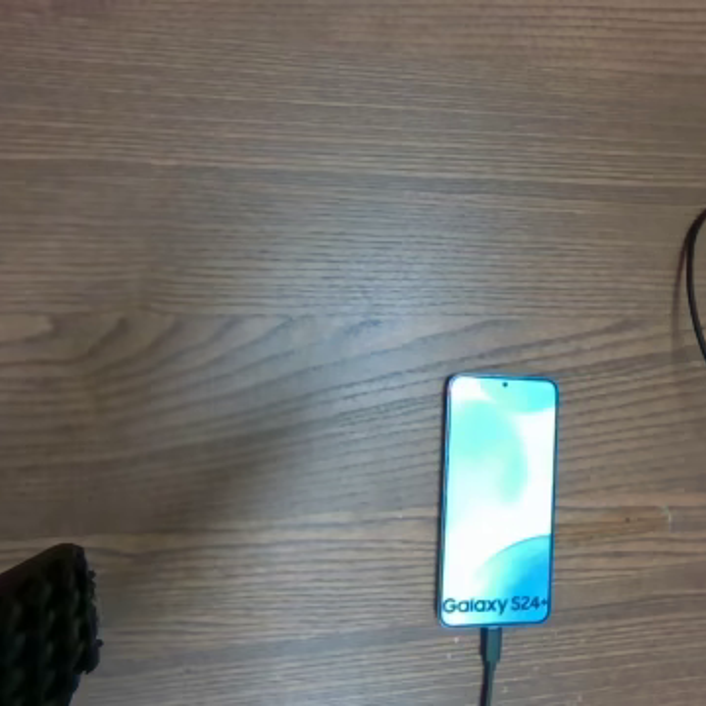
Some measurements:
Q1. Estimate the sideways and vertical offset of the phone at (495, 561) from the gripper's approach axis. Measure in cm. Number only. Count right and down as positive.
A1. 5.8, 22.3

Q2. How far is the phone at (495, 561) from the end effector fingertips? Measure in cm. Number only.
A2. 32.8

